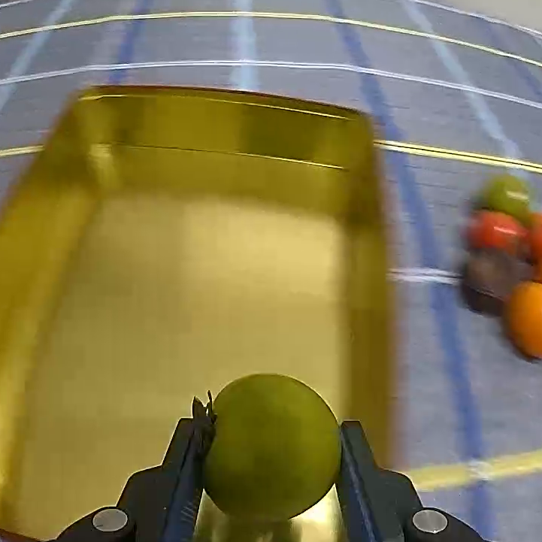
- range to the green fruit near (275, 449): 9.7 cm
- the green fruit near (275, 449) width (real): 2.9 cm
